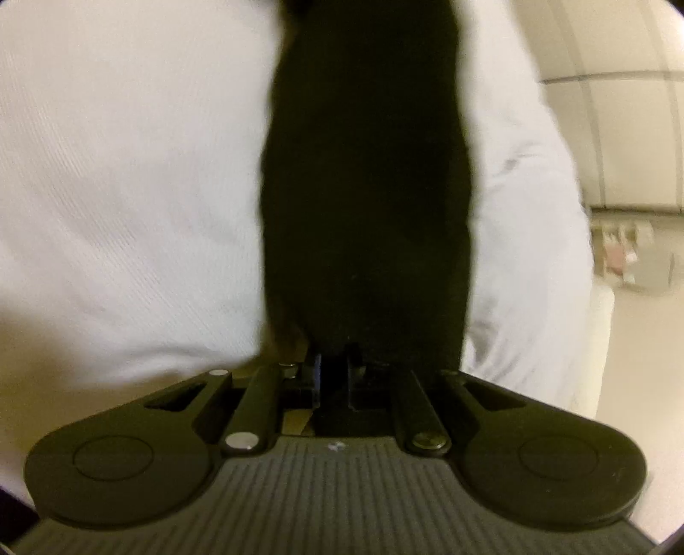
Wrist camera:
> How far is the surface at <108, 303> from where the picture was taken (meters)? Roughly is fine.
Maybe 0.10 m.
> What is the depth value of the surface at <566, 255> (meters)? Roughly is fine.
The camera is 0.49 m from the surface at <566, 255>.
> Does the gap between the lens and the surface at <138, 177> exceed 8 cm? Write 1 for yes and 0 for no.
1
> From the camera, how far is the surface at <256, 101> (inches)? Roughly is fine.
5 in from the camera.
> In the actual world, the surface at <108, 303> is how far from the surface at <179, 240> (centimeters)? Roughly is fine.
About 4 cm apart.
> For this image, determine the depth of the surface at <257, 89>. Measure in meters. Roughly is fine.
The surface at <257, 89> sits about 0.14 m away.
